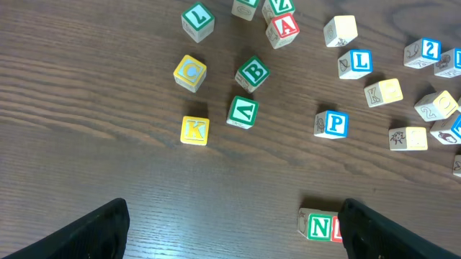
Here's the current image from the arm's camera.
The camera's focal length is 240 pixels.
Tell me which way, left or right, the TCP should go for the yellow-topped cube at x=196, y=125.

Left.

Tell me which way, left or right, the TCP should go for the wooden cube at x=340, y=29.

Right.

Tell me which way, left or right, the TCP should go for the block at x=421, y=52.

Right.

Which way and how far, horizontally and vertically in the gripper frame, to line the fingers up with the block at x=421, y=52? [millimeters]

Right by 263 millimeters, up by 27 millimeters.

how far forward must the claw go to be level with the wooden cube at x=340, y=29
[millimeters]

265 millimeters.

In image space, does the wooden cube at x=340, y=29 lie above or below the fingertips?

Above.

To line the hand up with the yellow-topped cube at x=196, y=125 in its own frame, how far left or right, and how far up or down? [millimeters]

Left by 41 millimeters, down by 42 millimeters.

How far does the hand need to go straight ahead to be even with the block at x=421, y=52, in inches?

10.4 inches.

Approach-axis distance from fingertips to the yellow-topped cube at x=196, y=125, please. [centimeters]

17.2 centimeters.

